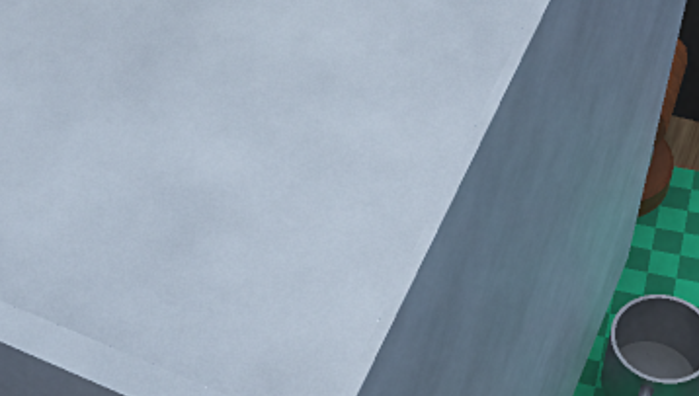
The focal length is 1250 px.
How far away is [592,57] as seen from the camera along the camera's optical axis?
0.562 meters

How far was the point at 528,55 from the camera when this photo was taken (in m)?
0.425

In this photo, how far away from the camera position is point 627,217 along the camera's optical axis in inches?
39.65

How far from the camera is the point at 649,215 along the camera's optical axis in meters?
1.173

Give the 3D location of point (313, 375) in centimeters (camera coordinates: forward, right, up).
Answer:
(35.7, -1.0, -5.1)

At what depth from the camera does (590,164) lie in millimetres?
679

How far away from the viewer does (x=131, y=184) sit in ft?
1.308

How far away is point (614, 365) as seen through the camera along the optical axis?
3.366 ft

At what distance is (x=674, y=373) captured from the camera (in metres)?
1.080

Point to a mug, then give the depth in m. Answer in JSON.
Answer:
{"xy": [658, 352], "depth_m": 1.092}
